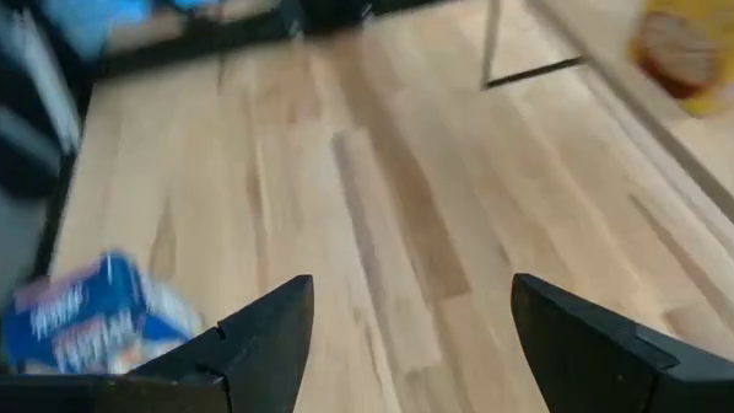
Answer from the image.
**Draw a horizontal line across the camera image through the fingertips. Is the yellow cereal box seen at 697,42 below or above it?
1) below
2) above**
2)

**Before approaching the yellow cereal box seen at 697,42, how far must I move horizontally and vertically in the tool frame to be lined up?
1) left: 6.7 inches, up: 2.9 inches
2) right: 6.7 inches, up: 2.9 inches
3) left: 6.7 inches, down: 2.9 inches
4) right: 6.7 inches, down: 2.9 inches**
2)

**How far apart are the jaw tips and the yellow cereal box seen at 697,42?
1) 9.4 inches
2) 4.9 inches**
1)

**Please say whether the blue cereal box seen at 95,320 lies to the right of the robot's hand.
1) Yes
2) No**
2)

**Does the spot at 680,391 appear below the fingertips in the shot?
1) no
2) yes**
2)

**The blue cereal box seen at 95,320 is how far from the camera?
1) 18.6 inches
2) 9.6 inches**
2)

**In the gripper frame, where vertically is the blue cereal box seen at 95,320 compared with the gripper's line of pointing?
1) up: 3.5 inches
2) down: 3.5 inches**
2)

